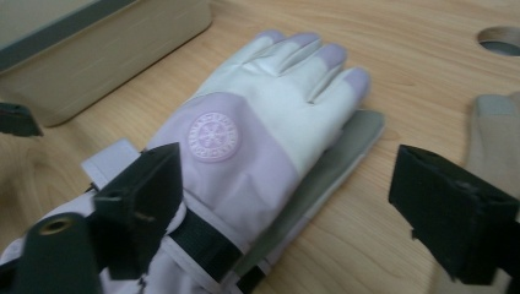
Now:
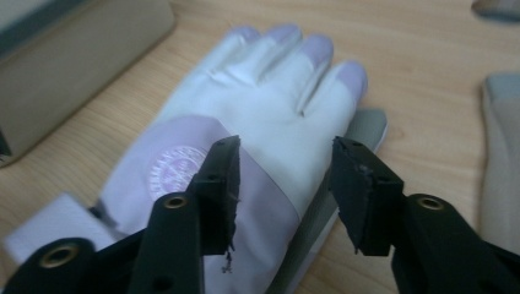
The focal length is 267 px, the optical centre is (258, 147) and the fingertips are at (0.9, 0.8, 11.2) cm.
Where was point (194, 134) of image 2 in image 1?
[226, 106]
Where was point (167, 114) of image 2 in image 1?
[205, 91]
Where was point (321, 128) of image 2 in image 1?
[326, 115]
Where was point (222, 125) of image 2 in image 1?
[248, 102]
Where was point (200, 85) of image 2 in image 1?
[233, 71]
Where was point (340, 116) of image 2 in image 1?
[341, 109]
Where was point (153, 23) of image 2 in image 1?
[192, 21]
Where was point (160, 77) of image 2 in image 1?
[192, 66]
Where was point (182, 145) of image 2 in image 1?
[216, 112]
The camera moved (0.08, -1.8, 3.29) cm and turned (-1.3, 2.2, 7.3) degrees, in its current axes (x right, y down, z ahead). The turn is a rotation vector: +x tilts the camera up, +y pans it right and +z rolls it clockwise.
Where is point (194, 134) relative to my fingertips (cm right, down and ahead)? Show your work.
Same point in image 1: (226, 106)
Lens distortion: small
Corrected for the turn = (226, 106) rotated by (1.3, -2.2, -7.3) degrees = (210, 105)
Shift in y = 105 − 134 = -29 px
Pixels from centre = 105 − 147 = -42 px
Depth = (focal length × move down − pixels from centre × move ahead) ÷ shift = (267 × (-1.8) − (-42) × 3.29) ÷ (-29) = (-480.6 − (-138.18)) ÷ (-29) = -342.42 ÷ (-29) = 11.8 cm
Right of the camera = (x − centre x) × depth ÷ focal length = (194 − 258) × 11.8 ÷ 267 = -2.8 cm
Down from the camera = (y − centre y) × depth ÷ focal length = (134 − 147) × 11.8 ÷ 267 = -0.6 cm
From the fingertips = (right, down, depth) − fingertips = (-2.8, -0.6, 11.8) − (0.9, 0.8, 11.2) = (-3.7, -1.4, 0.6) cm
Would the fingertips close on that exact spot? maybe
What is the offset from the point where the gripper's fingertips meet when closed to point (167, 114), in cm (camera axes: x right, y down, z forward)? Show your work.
Same point in image 1: (205, 91)
Lens distortion: small
Corrected for the turn = (205, 91) rotated by (1.3, -2.2, -7.3) degrees = (187, 92)
Shift in y = 92 − 114 = -22 px
Pixels from centre = 92 − 147 = -55 px
Depth = (focal length × move down − pixels from centre × move ahead) ÷ shift = (267 × (-1.8) − (-55) × 3.29) ÷ (-22) = (-480.6 − (-180.95)) ÷ (-22) = -299.65 ÷ (-22) = 13.6 cm
Right of the camera = (x − centre x) × depth ÷ focal length = (167 − 258) × 13.6 ÷ 267 = -4.6 cm
Down from the camera = (y − centre y) × depth ÷ focal length = (114 − 147) × 13.6 ÷ 267 = -1.7 cm
From the fingertips = (right, down, depth) − fingertips = (-4.6, -1.7, 13.6) − (0.9, 0.8, 11.2) = (-5.5, -2.5, 2.4) cm
Would the fingertips close on that exact spot? no
